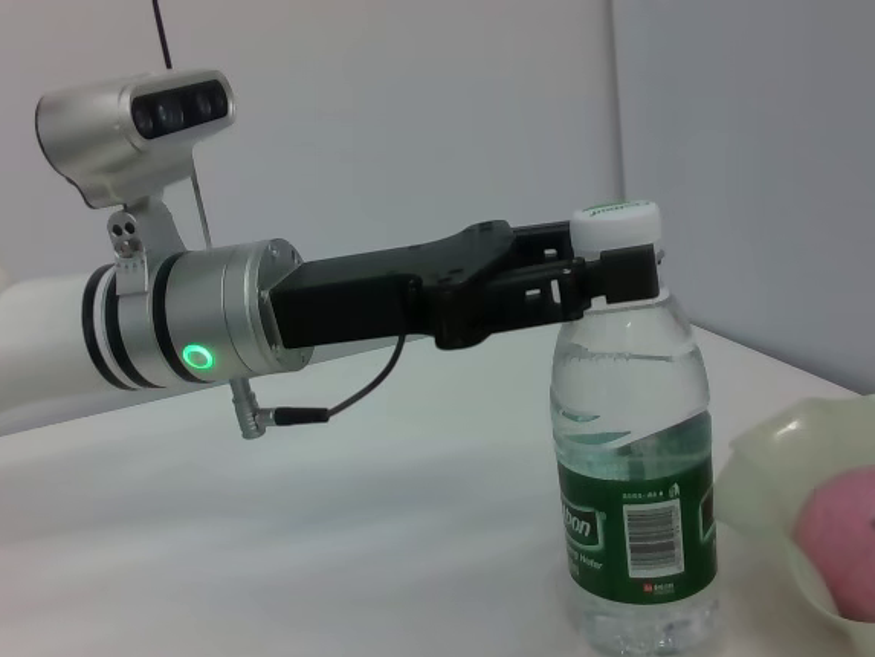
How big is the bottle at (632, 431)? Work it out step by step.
Physical size: about 14.0 cm
Edges: (619, 306), (658, 656)
Size in pixels = sqrt((658 - 619)^2 + (656 - 306)^2) = 352 px
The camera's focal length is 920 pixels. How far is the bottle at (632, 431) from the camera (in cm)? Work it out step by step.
Depth = focal length * physical size / size in pixels = 920 * 14.0 / 352 = 36.6 cm
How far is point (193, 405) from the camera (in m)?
0.727
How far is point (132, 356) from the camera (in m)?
0.387
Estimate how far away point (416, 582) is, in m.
0.453
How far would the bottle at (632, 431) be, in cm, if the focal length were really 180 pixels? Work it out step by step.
Depth = focal length * physical size / size in pixels = 180 * 14.0 / 352 = 7.2 cm
